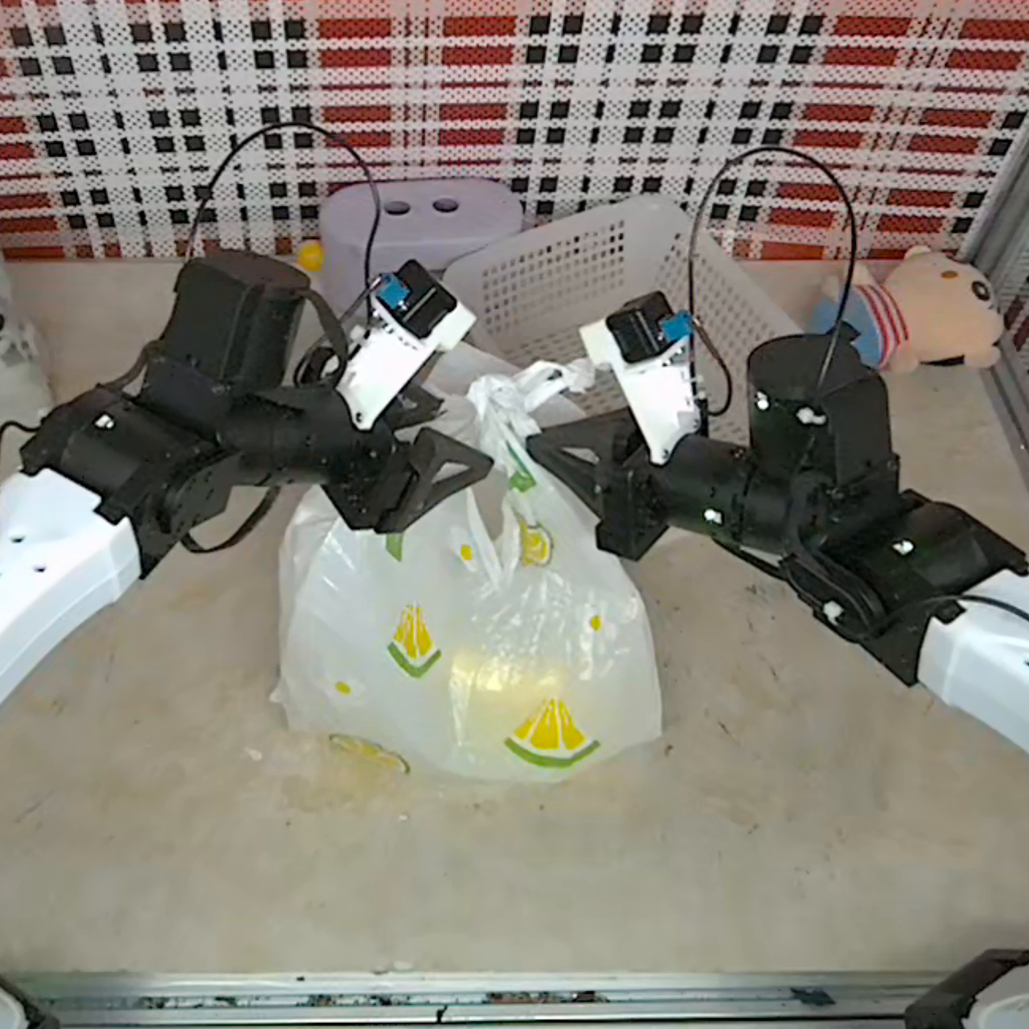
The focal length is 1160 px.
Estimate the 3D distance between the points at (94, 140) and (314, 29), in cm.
25.7
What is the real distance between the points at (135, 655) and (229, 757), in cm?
12.0
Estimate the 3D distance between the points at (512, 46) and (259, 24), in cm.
23.7
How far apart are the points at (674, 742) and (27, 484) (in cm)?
59.3
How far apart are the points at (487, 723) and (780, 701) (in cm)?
25.8
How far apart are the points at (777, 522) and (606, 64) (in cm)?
60.8
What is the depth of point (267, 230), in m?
1.272
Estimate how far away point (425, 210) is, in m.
1.142
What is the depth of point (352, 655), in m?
0.777
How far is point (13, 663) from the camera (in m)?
0.492
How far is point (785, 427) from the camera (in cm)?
59.7
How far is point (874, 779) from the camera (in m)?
0.891
